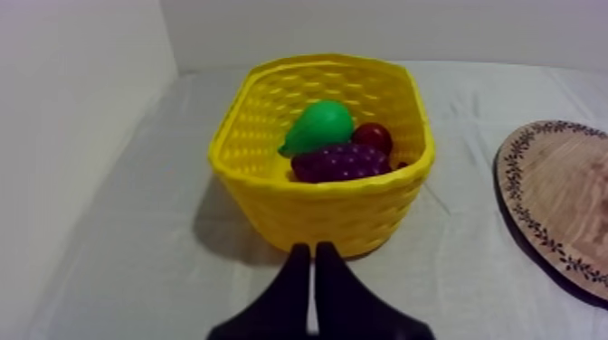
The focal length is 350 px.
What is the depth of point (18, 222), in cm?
28.0
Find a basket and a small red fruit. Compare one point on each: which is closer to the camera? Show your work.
Basket: at (346, 212), depth ≈ 25.5 cm
Small red fruit: at (370, 135), depth ≈ 38.0 cm
Comparison: 25.5 < 38.0
Closer: basket
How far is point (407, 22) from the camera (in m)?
0.577
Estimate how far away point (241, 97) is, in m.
0.358
